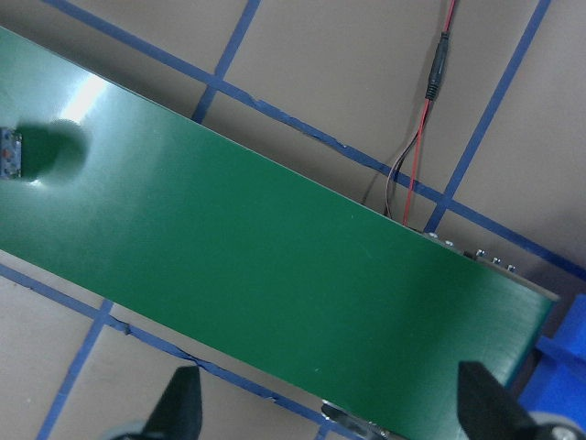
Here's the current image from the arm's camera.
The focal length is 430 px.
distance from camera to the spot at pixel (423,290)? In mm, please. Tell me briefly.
I'd estimate 329 millimetres.
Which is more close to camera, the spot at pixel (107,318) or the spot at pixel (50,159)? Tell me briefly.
The closer one is the spot at pixel (50,159).
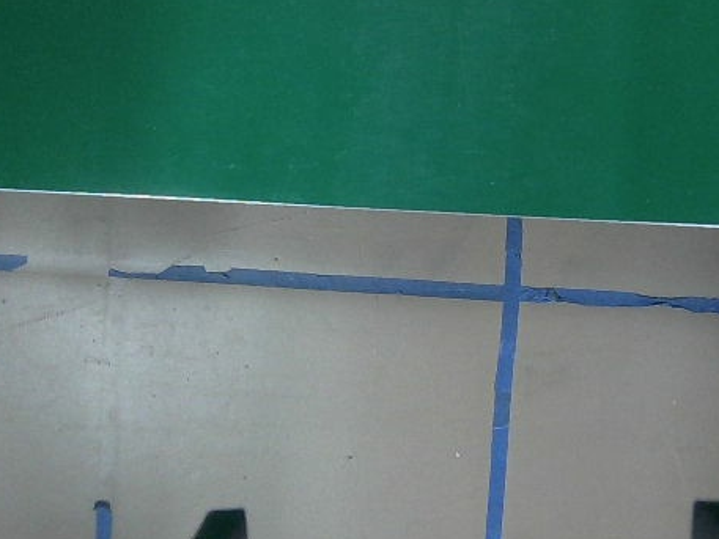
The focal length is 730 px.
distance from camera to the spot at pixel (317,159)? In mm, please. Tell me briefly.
I'd estimate 381 millimetres.
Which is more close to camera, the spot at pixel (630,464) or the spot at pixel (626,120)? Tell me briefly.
The closer one is the spot at pixel (626,120).
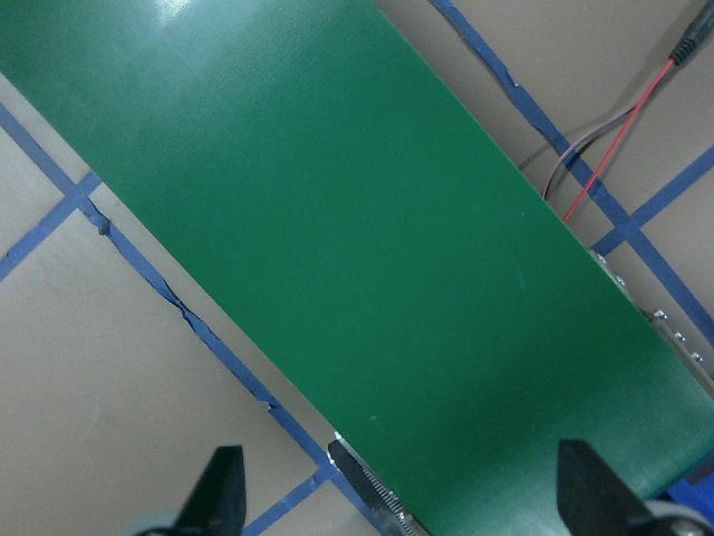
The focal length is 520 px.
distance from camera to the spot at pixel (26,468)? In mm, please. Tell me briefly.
I'd estimate 357 millimetres.
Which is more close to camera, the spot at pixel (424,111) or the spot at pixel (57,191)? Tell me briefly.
The closer one is the spot at pixel (424,111).
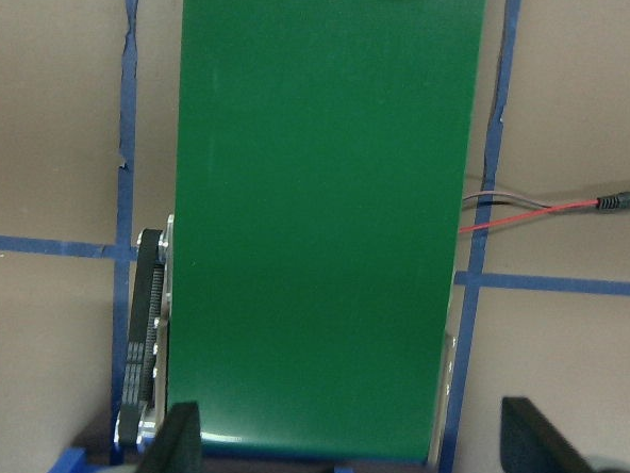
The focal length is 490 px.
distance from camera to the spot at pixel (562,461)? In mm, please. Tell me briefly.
I'd estimate 111 millimetres.
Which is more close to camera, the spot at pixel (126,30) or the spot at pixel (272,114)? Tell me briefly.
The closer one is the spot at pixel (272,114).
